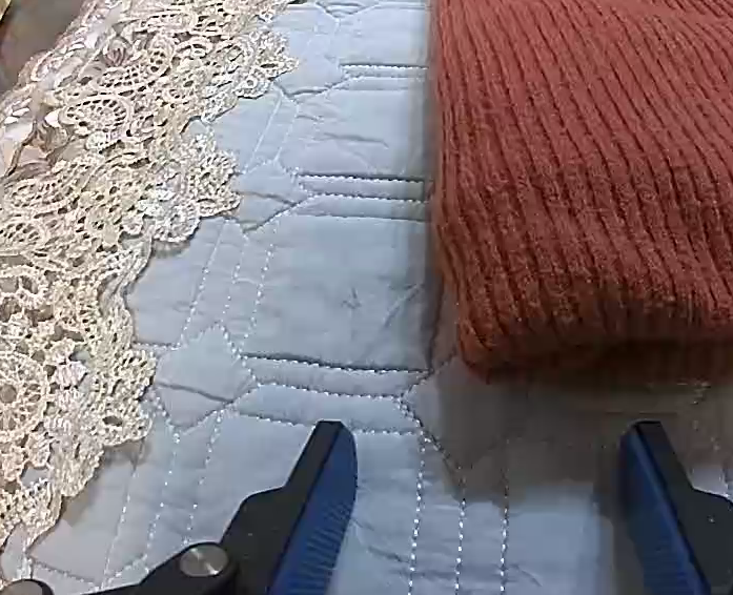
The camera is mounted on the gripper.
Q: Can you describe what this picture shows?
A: A gripper with two blue-lined fingers is over a pale blue quilted cover, near a rust-coloured ribbed knit item, with cream lace along the left side.
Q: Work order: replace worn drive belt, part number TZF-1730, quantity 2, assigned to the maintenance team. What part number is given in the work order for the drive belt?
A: TZF-1730
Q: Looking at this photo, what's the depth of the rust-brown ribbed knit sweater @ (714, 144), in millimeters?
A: Around 121 mm.
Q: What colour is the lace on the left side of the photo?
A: The lace is cream or beige.
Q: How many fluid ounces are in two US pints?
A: 32 US fluid ounces
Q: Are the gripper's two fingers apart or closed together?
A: Apart, with a gap between them
